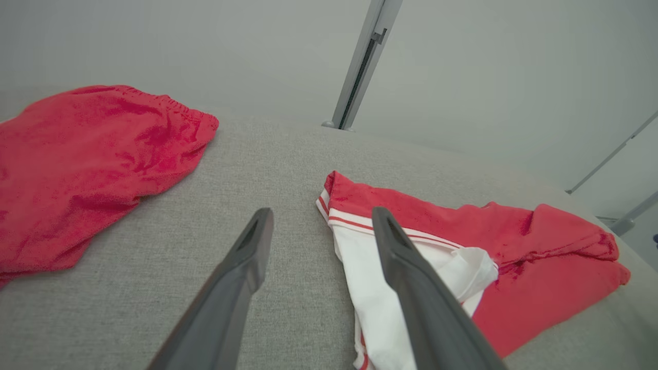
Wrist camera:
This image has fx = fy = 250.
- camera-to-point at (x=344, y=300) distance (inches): 7.6
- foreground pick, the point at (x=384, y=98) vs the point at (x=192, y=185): point at (x=192, y=185)
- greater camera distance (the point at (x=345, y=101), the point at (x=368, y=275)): point at (x=345, y=101)
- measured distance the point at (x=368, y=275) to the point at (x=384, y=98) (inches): 24.4
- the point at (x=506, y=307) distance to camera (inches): 8.7
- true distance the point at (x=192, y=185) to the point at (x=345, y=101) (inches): 22.5
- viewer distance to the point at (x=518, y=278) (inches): 9.6
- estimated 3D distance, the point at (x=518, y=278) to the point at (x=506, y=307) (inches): 1.7
